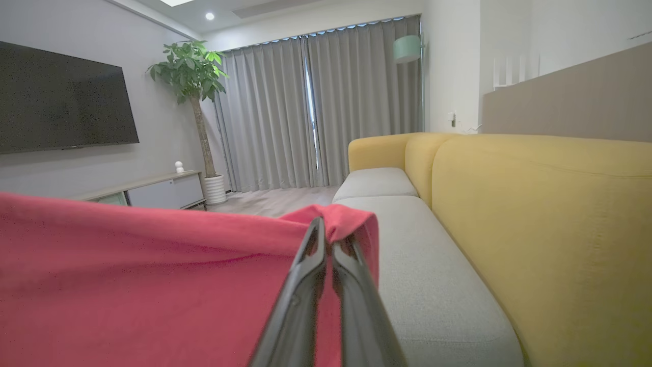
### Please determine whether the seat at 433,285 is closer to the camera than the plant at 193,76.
yep

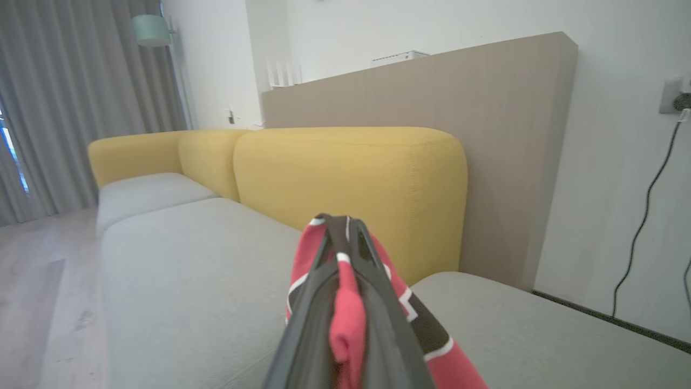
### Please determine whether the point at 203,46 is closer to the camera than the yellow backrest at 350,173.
nope

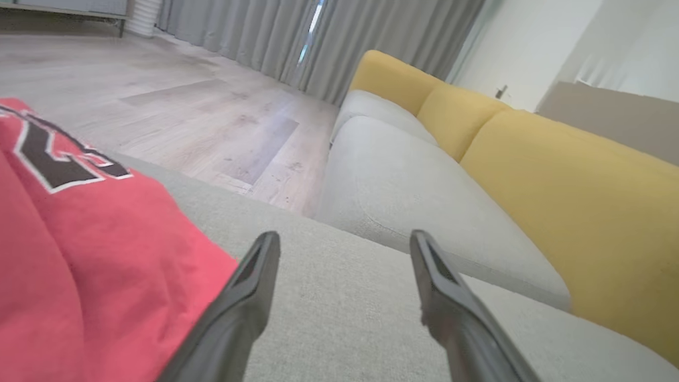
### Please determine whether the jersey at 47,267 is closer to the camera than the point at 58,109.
yep

